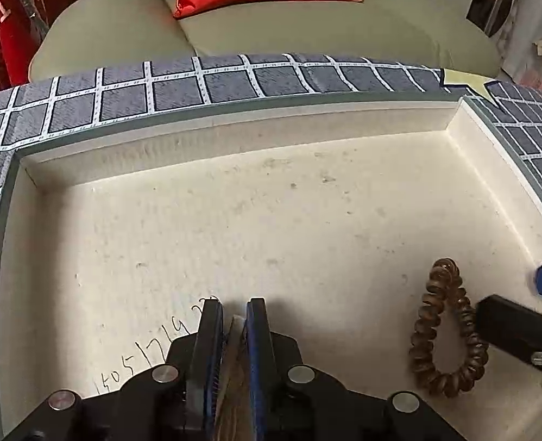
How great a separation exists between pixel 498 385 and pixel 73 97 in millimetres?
326

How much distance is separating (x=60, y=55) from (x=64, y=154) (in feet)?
1.15

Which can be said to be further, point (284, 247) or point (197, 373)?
point (284, 247)

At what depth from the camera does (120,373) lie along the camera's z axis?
0.11 m

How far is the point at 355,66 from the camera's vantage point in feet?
0.90

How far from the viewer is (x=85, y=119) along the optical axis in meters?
0.20

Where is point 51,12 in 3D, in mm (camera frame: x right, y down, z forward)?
(-629, -624, 690)

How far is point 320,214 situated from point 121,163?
0.11m

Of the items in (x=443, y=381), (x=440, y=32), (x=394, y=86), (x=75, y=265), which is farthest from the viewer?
(x=440, y=32)

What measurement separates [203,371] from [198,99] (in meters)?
0.19

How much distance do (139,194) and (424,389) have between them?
163 mm

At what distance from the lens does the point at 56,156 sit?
14.0 cm

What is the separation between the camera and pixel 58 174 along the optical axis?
5.82 inches

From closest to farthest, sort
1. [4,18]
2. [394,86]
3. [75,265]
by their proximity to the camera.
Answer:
[75,265], [394,86], [4,18]

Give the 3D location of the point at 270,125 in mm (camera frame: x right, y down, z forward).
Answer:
(0, -51, 177)

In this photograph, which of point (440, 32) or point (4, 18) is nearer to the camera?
point (4, 18)

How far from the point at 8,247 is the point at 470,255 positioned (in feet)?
0.76

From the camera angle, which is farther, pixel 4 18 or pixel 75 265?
pixel 4 18

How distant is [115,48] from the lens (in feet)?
1.25

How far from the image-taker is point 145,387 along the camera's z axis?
0.06 metres

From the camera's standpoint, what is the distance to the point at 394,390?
120 millimetres

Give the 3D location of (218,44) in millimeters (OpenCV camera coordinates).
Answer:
(-77, -278, 472)

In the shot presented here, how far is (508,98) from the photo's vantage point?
1.016 ft
